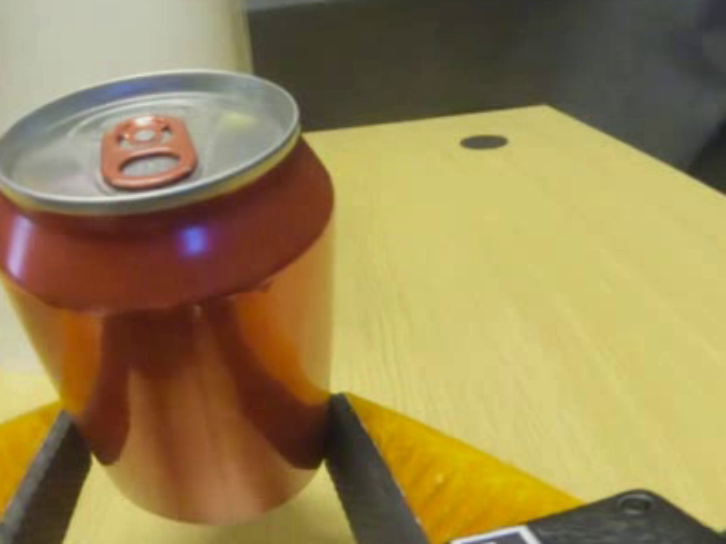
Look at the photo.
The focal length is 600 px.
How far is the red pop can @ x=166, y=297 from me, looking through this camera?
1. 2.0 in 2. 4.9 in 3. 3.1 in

3.

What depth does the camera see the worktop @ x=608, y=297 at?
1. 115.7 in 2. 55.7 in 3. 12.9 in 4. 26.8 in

3.

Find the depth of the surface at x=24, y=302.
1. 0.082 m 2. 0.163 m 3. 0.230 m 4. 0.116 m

1.

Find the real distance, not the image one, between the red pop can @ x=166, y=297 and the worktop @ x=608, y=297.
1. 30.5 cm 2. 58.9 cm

1.

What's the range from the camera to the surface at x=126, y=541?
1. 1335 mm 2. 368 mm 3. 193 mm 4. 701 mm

3.

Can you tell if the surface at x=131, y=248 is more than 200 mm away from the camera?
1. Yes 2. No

2.

